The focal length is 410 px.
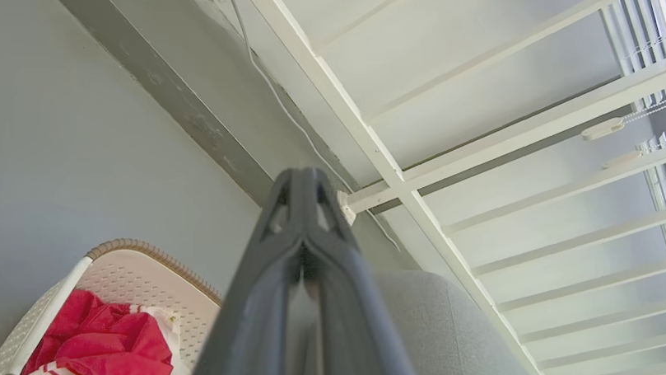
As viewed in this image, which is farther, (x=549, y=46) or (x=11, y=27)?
(x=549, y=46)

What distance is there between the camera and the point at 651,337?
4.357 ft

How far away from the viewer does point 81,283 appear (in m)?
0.450

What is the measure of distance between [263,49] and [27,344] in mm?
823

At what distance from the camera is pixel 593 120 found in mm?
955

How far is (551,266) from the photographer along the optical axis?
122.4cm

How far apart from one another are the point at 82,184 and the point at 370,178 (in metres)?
0.817

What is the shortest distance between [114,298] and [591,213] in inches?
45.11

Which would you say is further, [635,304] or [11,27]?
[635,304]

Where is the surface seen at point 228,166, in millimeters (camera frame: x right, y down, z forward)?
(-215, -44, 811)

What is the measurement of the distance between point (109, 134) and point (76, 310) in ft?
0.923

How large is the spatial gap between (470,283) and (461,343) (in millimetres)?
580

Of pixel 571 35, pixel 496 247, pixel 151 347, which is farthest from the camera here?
pixel 496 247

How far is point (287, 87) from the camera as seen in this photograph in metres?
1.033

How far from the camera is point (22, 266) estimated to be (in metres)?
0.429

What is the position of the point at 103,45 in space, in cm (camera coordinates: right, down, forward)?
(-40.0, -24.7, 64.5)

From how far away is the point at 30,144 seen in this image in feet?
1.583

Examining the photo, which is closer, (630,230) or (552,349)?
(630,230)

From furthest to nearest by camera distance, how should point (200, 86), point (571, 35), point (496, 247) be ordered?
point (496, 247), point (571, 35), point (200, 86)

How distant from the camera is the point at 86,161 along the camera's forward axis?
547 mm

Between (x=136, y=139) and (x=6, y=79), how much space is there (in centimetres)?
20.4

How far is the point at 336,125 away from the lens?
111.0cm

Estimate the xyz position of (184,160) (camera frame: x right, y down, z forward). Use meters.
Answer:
(-0.276, -0.051, 0.727)
